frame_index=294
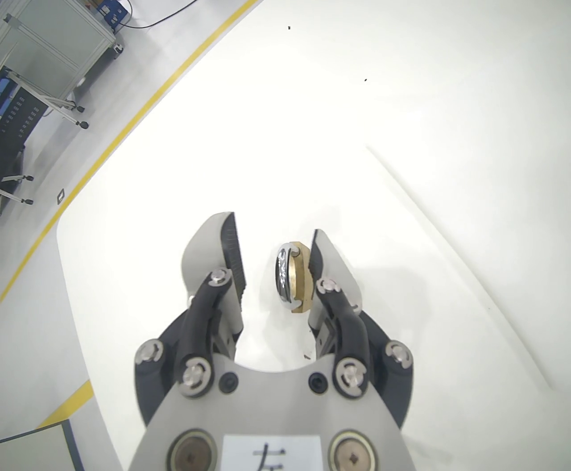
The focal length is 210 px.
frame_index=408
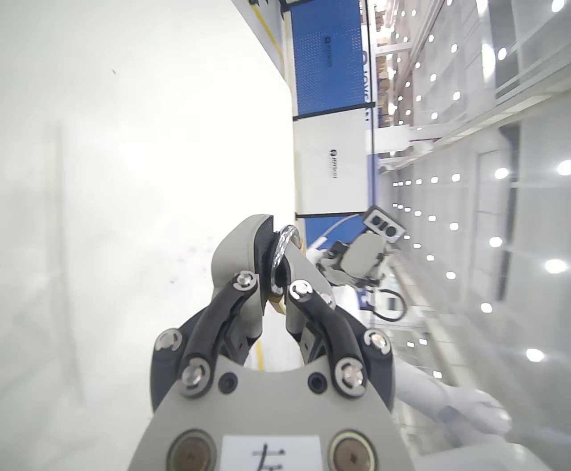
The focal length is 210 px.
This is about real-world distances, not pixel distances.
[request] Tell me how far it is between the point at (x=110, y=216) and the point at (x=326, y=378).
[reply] ~0.183 metres
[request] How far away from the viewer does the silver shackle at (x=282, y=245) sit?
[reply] ~0.112 metres
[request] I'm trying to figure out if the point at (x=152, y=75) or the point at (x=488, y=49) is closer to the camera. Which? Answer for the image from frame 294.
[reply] The point at (x=488, y=49)
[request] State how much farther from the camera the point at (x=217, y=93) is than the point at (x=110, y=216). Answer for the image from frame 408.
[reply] ~0.126 metres
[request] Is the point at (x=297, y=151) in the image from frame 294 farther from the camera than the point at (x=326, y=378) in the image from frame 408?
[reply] Yes
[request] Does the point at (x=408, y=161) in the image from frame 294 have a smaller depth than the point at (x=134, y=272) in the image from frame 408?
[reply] Yes
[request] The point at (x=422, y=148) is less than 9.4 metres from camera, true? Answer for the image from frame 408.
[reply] Yes
